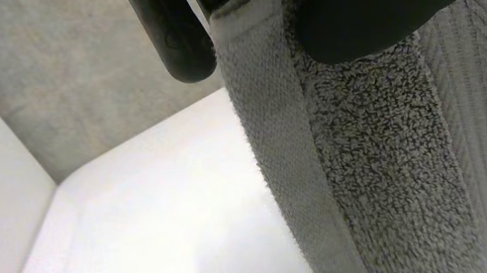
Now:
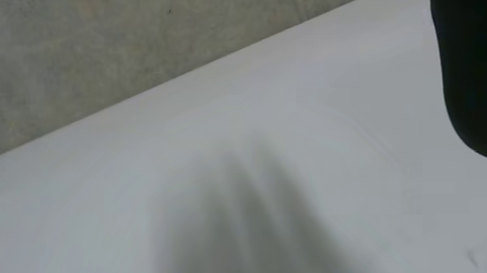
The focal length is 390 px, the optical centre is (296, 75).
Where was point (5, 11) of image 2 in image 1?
[83, 47]
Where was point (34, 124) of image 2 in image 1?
[110, 136]
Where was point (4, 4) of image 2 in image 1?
[82, 41]
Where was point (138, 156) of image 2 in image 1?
[202, 156]
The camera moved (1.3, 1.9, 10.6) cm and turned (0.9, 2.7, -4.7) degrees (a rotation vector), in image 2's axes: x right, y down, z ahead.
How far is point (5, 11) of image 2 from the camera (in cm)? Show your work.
In image 1: (83, 47)
Lens distortion: small
With the camera's turn undone = (83, 47) rotated by (-0.9, -2.7, 4.7) degrees = (62, 34)
Parallax in x = 62 - 5 = 57 px
Pixels from centre = 62 - 296 = -234 px
Depth = (focal length * move right - pixels from centre * move ahead) / parallax = (390 * 1.3 - (-234) * 10.6) / 57 = (507 - (-2480.4)) / 57 = 2987.4 / 57 = 52.4 cm
